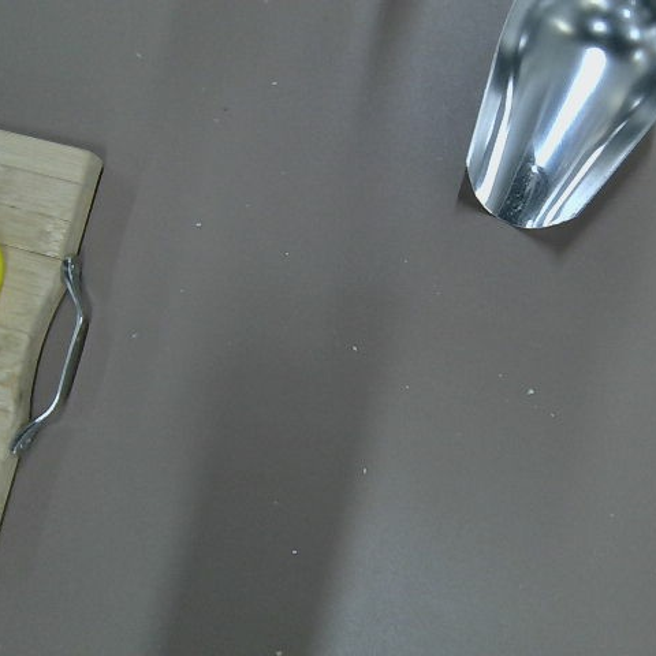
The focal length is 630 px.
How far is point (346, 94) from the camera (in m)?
0.376
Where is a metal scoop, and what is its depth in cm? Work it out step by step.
Location: (586, 71)
Opposite edges: (488, 82), (650, 126)
Apparent size = √((650 − 488)² + (126 − 82)²) = 168 px
Real size ≈ 9.2 cm
Depth = focal length × real size ÷ apparent size = 630 × 9.2 ÷ 168 = 34.5 cm
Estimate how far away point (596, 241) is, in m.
0.365
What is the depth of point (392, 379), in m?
0.363
